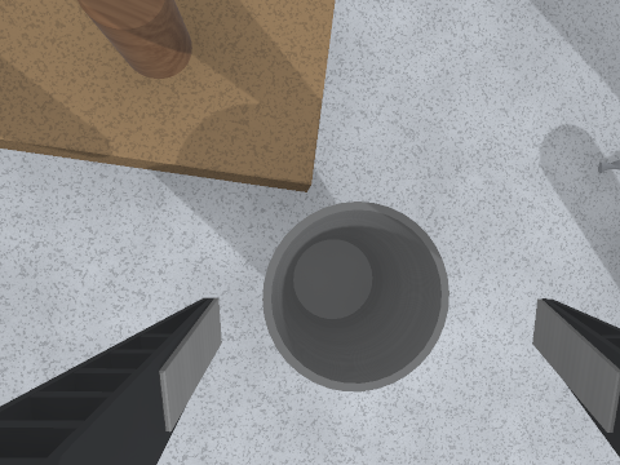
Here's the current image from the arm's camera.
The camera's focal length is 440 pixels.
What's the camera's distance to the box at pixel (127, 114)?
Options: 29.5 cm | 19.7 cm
19.7 cm
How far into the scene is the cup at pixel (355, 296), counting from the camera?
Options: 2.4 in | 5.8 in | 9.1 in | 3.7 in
9.1 in
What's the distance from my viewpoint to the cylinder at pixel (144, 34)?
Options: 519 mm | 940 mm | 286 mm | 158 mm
158 mm
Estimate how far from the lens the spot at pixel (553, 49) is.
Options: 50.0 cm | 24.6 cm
24.6 cm
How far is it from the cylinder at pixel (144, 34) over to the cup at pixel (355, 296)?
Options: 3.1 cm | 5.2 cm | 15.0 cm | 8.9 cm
15.0 cm
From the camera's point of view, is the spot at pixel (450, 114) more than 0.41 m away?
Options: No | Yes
No
